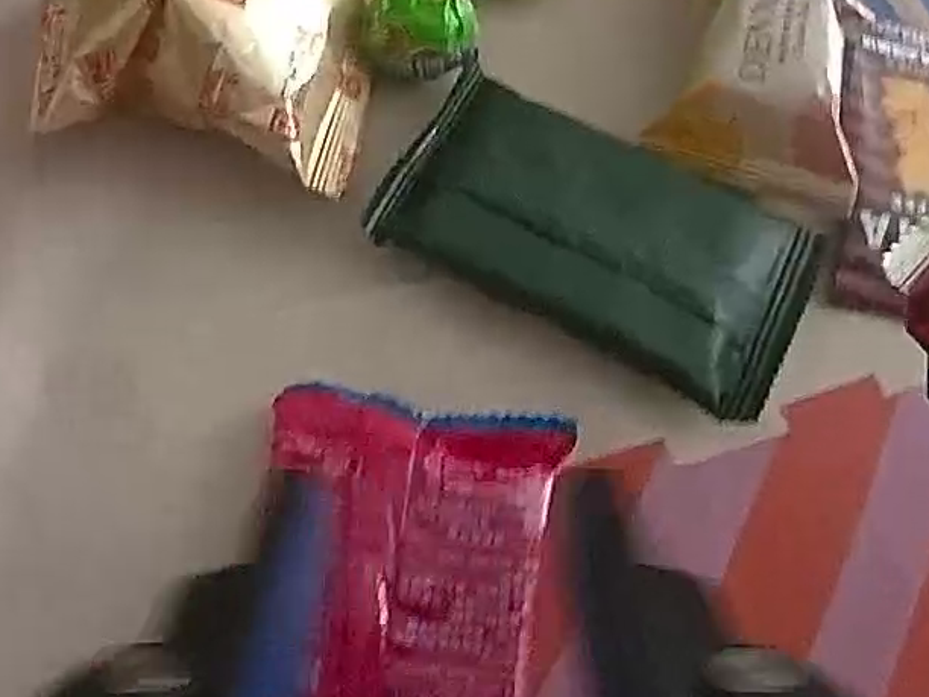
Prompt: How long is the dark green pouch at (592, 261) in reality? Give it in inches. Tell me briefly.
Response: Approximately 3.5 in.

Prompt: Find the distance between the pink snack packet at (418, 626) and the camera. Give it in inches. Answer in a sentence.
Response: It's about 5.5 in away.

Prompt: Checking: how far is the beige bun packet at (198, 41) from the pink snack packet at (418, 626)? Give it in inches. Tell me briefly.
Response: Estimated: 4.6 in.

